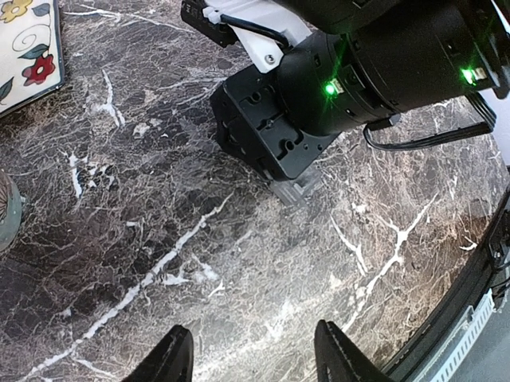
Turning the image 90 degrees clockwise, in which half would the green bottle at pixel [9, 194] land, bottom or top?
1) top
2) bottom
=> 1
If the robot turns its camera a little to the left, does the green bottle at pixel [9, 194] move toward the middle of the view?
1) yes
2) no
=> 1
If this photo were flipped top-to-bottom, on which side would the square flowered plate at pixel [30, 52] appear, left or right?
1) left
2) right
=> 1
